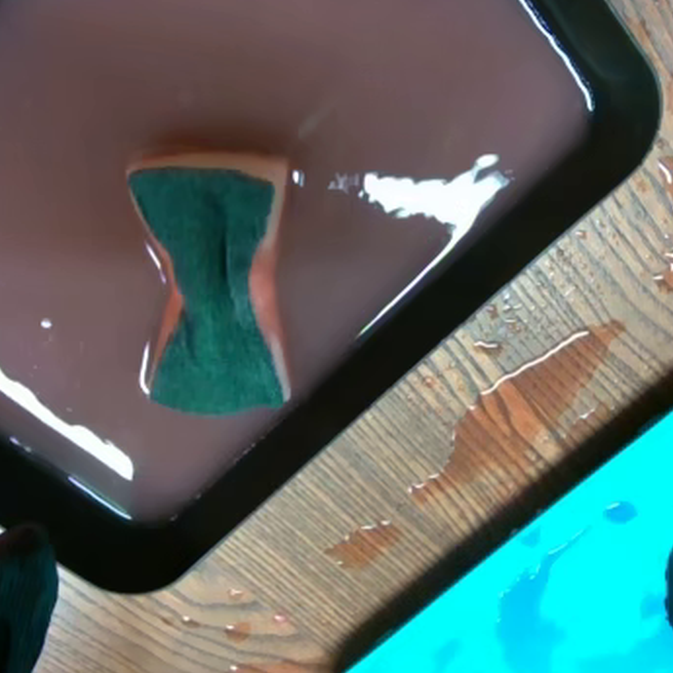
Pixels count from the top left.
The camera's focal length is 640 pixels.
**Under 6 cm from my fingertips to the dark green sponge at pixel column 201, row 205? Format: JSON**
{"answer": false}

